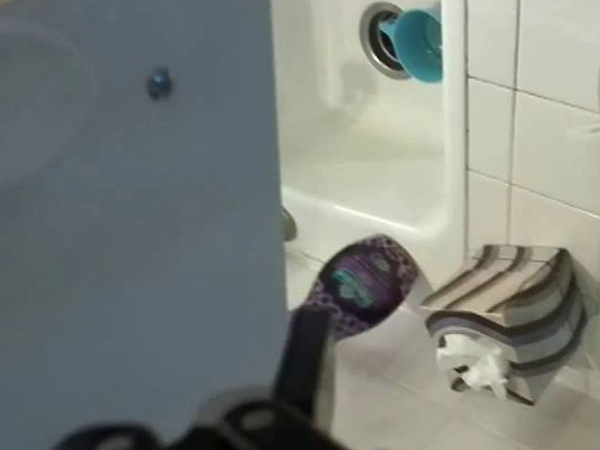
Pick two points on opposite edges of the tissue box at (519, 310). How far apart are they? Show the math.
True size ≈ 14.7 cm
Endpoints: (466, 268), (573, 352)
Size in the image = sqrt((573 - 466)^2 + (352 - 268)^2) = 136 px
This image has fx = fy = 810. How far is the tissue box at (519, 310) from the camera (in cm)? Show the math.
Depth = focal length * true size / size in the image = 810 * 14.7 / 136 = 87.6 cm
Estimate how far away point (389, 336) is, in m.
1.069
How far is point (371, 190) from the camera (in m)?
1.128
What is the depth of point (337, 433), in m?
0.945
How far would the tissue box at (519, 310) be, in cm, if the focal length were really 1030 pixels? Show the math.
Depth = focal length * true size / size in the image = 1030 * 14.7 / 136 = 111.3 cm
